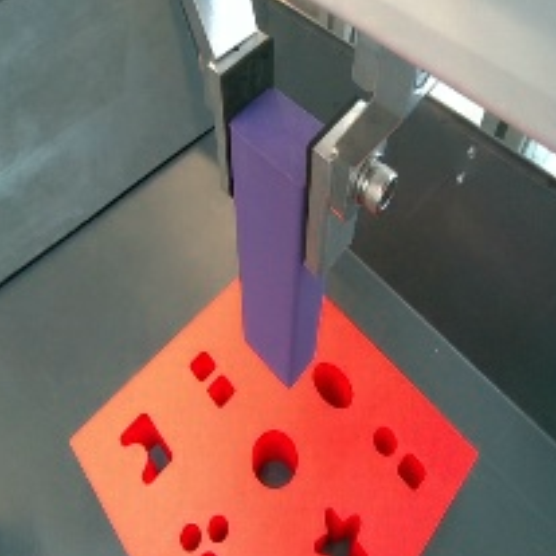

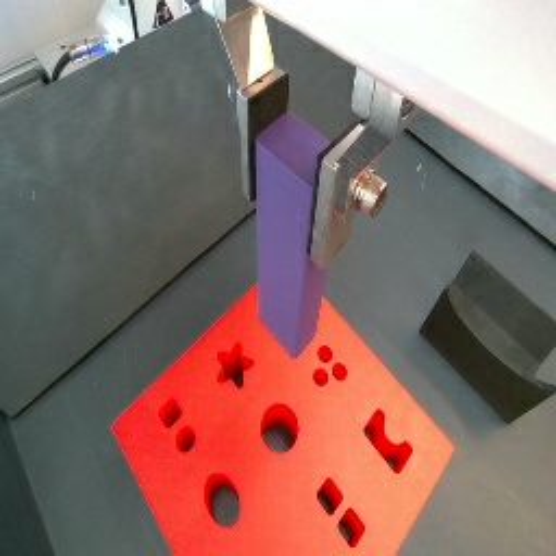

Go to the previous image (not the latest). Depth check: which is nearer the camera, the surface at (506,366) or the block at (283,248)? block at (283,248)
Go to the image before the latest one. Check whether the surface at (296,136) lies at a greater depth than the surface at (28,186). no
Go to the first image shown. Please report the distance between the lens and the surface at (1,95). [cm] 46.2
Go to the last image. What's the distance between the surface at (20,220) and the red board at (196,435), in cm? 25.0
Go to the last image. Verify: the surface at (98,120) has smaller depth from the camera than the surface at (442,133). yes
